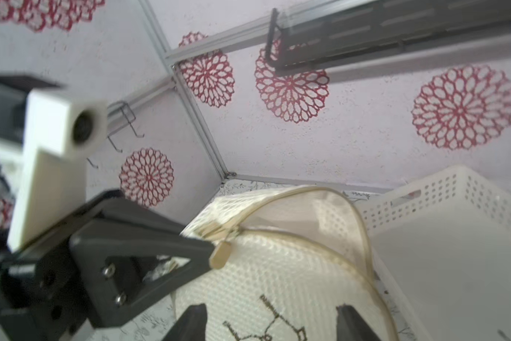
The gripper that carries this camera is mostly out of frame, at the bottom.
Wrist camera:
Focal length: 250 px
> Find: distance between gripper tips and the laundry bag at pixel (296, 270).
My estimate: 6.1 cm.
